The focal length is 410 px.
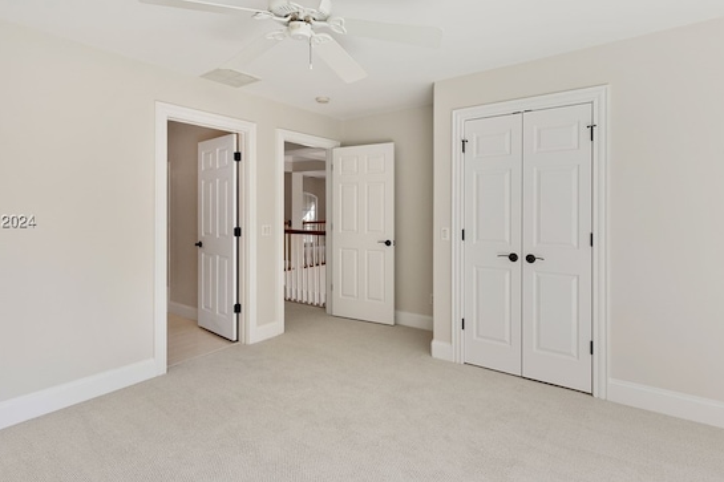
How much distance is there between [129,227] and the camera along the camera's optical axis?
122 inches

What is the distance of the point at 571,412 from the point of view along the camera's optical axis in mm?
2748

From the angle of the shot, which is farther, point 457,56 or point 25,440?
point 457,56

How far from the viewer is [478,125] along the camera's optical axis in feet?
11.1

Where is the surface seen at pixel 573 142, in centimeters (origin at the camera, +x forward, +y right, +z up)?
(299, 153, 72)

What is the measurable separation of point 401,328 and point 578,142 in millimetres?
2626

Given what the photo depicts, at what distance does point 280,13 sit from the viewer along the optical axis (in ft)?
6.28

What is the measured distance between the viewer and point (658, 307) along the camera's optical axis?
108 inches

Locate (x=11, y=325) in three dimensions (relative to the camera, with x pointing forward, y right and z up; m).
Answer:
(2.52, -2.14, -0.52)

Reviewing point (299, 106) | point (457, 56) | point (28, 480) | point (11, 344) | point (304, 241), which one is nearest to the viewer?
point (28, 480)

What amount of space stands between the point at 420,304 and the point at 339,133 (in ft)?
7.55

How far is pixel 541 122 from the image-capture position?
311 centimetres

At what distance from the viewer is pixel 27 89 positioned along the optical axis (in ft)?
8.25

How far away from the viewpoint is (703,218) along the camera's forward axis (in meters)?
2.57

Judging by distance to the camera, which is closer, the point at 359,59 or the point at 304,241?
the point at 359,59

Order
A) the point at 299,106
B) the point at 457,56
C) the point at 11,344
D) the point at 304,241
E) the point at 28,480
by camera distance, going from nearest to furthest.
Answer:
the point at 28,480
the point at 11,344
the point at 457,56
the point at 299,106
the point at 304,241

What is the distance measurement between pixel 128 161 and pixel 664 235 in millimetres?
3764

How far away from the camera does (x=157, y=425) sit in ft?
8.32

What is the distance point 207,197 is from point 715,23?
4352 mm

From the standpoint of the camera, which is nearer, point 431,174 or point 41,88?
point 41,88

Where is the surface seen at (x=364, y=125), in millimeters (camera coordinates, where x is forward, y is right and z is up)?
(4939, 31, 1404)

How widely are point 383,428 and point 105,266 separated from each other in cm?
223

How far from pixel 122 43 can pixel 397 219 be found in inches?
121
